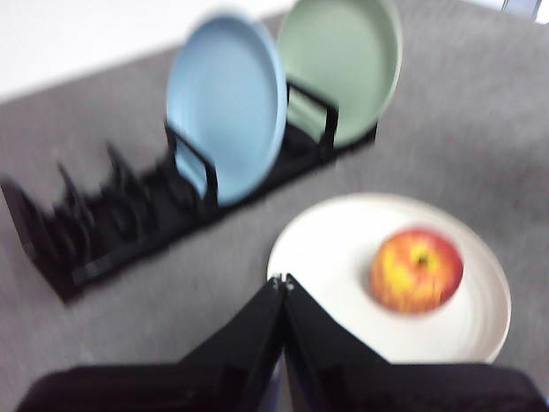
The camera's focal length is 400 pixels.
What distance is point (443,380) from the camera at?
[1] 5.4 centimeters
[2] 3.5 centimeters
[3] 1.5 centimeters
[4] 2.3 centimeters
1
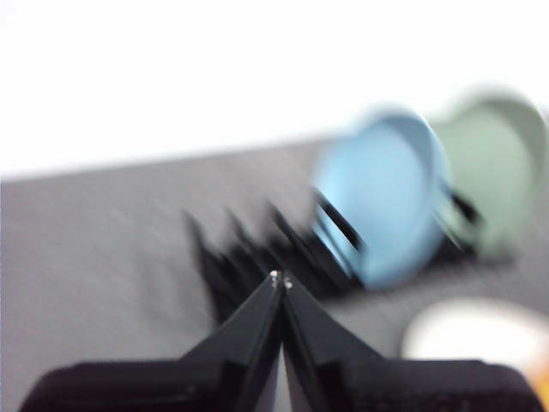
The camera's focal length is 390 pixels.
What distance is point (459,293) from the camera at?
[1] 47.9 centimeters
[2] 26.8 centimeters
1
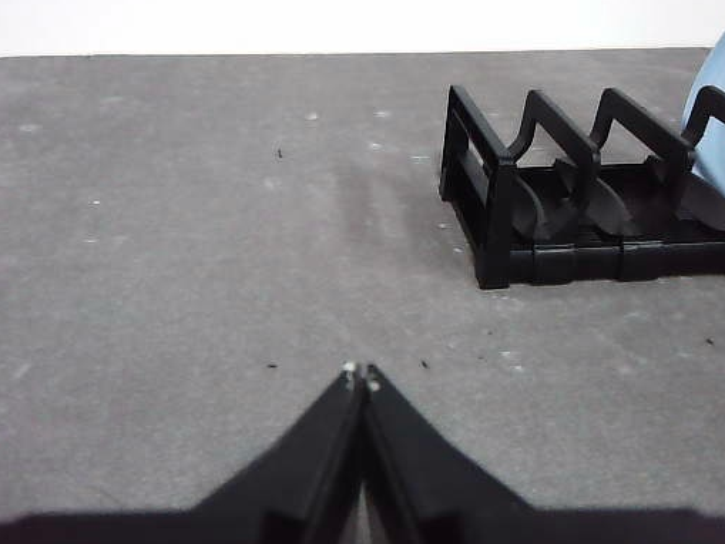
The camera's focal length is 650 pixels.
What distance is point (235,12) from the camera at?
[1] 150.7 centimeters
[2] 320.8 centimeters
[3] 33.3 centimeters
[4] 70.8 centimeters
4
